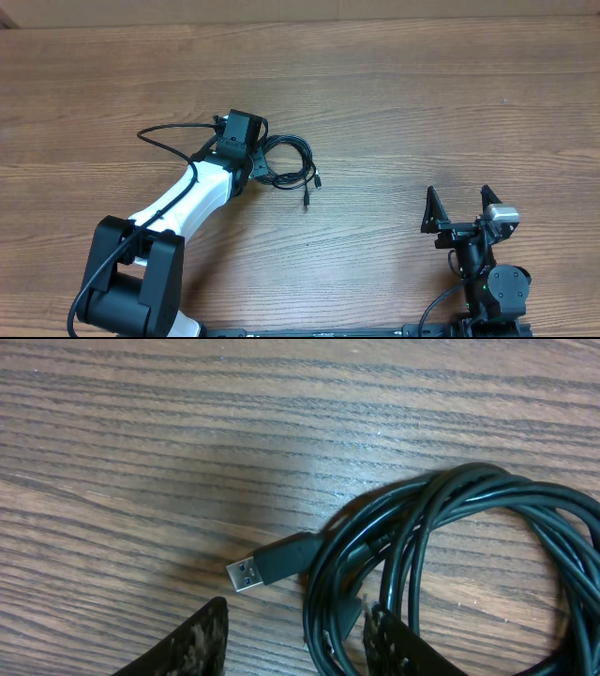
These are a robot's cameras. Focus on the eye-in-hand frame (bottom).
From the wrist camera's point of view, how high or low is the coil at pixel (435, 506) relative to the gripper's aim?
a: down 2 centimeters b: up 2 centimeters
b
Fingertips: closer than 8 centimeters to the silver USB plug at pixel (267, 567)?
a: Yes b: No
a
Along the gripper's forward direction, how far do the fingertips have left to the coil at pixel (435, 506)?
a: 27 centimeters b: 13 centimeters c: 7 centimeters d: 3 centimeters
d
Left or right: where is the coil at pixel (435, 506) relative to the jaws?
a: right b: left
a
